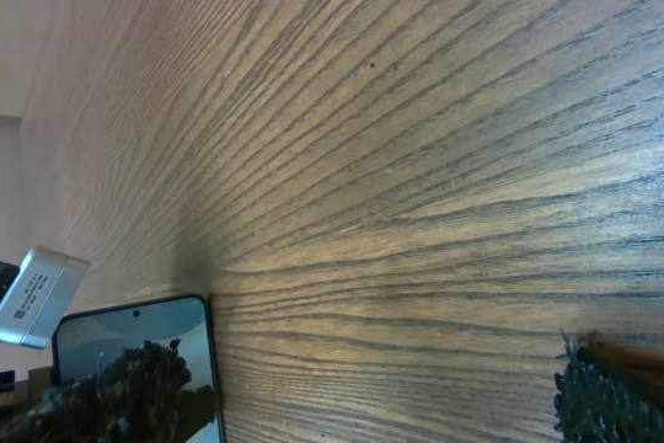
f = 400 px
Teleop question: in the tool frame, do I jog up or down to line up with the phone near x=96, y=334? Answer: Down.
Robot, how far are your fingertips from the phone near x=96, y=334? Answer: 0.196m.
